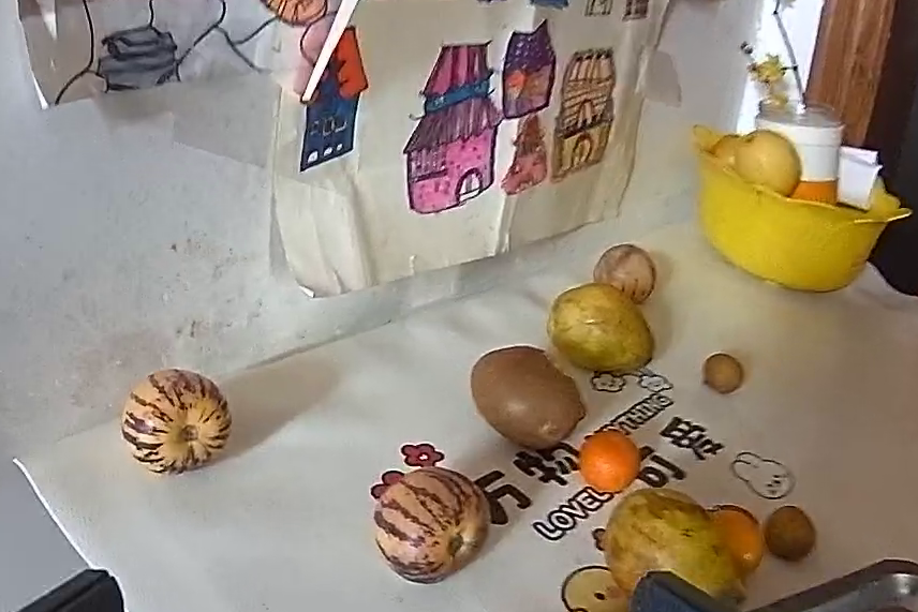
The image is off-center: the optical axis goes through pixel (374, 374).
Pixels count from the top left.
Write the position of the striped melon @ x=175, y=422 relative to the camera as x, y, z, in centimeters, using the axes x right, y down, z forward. (-9.4, 1.7, 36.6)
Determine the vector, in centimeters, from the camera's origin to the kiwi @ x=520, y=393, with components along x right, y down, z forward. (7.5, 0.4, 41.3)
